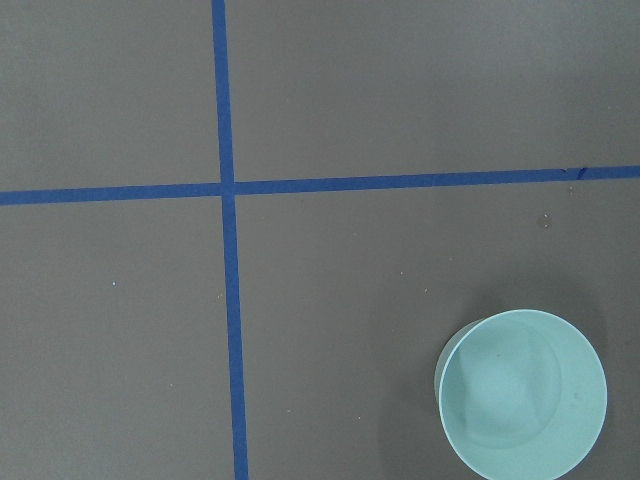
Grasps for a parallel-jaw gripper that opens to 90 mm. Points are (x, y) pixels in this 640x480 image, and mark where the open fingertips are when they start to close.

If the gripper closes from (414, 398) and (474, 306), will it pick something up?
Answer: Yes

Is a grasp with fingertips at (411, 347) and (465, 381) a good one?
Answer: Yes

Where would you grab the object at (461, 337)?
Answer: [[427, 344], [457, 359]]

